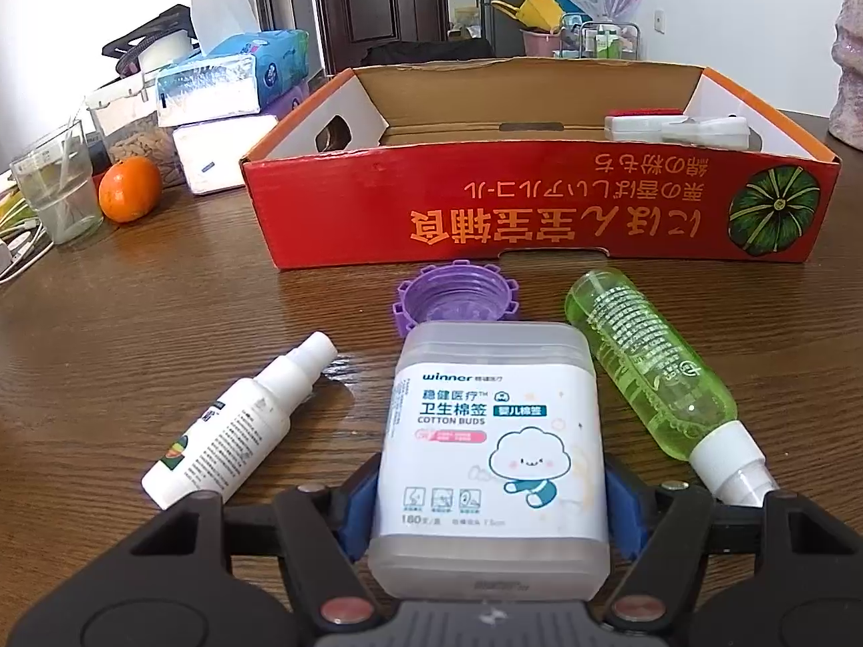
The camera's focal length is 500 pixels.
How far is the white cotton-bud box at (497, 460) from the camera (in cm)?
13.0
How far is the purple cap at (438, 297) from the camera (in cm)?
21.9
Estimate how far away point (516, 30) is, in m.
2.450
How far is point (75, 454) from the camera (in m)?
0.175
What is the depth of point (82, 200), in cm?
33.3
